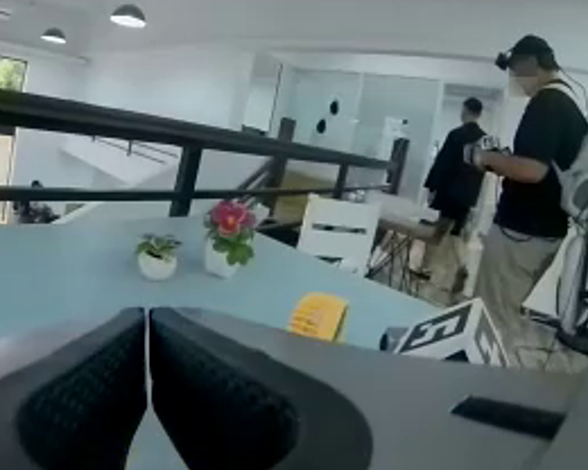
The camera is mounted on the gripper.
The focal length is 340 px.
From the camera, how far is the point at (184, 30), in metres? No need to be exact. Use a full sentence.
The distance from the camera to the point at (184, 30) is 4.70 metres.
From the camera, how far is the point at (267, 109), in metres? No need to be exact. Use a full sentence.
The distance from the camera to the point at (267, 109) is 5.62 metres.
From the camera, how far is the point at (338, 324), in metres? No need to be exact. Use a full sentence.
The distance from the camera to the point at (338, 324) is 0.30 metres.
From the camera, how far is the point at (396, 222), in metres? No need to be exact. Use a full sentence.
The distance from the camera to the point at (396, 222) is 1.89 metres.
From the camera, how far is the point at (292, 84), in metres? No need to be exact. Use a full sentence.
The distance from the camera to the point at (292, 84) is 5.78 metres.
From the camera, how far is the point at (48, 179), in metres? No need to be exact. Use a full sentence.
The distance from the camera to the point at (48, 179) is 5.52 metres.
